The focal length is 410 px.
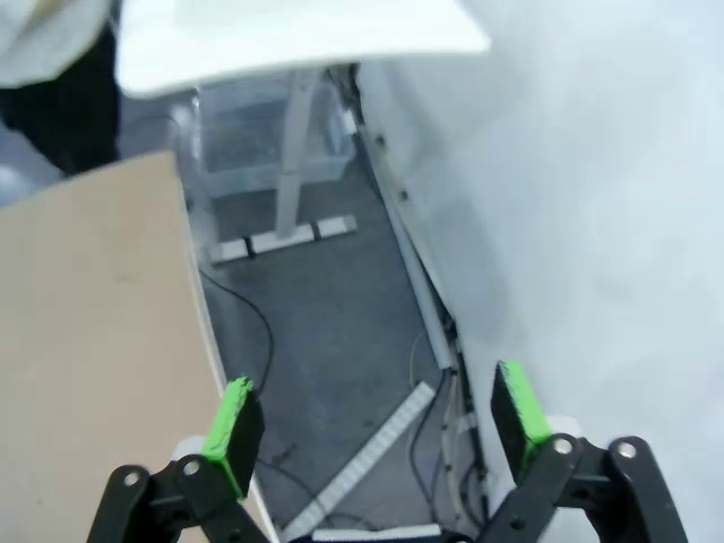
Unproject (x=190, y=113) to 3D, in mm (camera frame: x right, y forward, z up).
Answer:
(-691, 1454, 666)

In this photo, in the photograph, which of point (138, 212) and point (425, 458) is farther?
point (425, 458)

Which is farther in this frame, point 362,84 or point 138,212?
point 362,84

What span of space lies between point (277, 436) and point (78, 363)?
89.8 cm

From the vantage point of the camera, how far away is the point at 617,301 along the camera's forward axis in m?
0.62

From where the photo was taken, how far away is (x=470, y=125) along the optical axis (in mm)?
941

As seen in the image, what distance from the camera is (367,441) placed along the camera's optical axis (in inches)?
46.91

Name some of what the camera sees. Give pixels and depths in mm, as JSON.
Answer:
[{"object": "power strip", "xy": [369, 458], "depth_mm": 1174}]

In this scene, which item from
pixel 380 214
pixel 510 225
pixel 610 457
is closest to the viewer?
pixel 610 457

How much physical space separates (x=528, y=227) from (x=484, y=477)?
2.833 ft

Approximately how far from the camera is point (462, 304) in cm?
118.4

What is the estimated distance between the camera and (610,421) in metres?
0.66

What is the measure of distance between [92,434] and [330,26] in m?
0.61

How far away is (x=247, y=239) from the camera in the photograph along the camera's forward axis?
4.300 ft

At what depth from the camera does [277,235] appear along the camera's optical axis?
1300 millimetres

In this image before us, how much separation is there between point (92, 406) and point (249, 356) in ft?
2.92

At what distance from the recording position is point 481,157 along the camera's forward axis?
3.051 ft

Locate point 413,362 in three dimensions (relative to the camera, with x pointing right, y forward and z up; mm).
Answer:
(164, 1309, -269)
